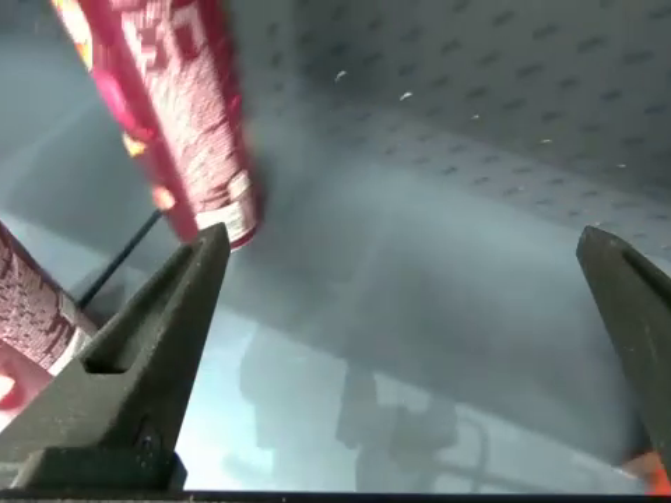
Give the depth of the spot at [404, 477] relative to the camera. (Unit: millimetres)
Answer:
243 mm or so.
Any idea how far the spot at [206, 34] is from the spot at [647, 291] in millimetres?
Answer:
Somewhere around 189 mm.
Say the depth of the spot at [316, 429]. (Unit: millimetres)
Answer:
Roughly 254 mm.
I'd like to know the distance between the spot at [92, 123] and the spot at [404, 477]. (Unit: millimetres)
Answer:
Close to 336 mm.
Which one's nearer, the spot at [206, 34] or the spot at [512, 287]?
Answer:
The spot at [206, 34] is closer.
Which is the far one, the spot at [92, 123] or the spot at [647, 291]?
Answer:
The spot at [92, 123] is deeper.
